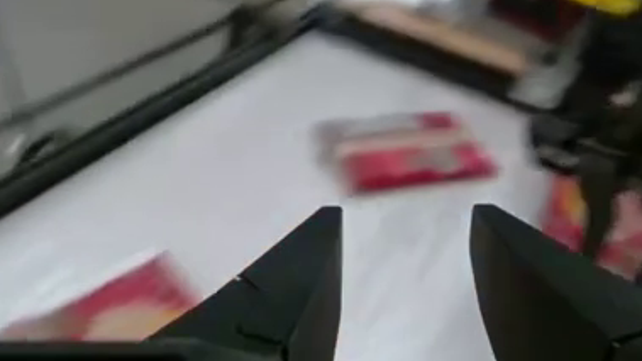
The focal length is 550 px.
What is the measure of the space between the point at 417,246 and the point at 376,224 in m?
0.038

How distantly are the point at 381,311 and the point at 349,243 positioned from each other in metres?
0.066

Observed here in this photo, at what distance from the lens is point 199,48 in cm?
230.6

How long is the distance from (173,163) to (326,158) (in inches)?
5.36

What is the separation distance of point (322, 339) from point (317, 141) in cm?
45.5

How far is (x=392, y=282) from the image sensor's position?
0.411 m

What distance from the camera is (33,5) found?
93.02 inches

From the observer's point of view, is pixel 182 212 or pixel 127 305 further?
pixel 182 212

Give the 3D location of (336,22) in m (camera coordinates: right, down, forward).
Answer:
(0.021, -0.213, 0.730)

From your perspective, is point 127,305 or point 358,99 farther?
point 358,99

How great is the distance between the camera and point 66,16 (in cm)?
234.4

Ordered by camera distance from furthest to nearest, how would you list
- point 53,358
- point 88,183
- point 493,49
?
point 493,49, point 88,183, point 53,358

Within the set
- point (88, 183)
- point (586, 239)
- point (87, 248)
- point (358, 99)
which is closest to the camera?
point (586, 239)

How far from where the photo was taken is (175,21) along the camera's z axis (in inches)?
97.16

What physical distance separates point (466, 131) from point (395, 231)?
0.578 feet

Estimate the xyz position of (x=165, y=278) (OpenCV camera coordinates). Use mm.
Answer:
(-100, 63, 368)

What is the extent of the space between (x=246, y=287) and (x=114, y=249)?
352mm

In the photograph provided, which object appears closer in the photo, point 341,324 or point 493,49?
point 341,324

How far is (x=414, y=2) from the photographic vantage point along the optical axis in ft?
4.816

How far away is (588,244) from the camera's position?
0.338 metres

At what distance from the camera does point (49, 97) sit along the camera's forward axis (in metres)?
1.887

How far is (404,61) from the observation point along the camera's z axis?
0.694 m

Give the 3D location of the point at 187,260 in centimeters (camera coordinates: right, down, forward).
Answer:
(-9.4, 5.6, 39.9)
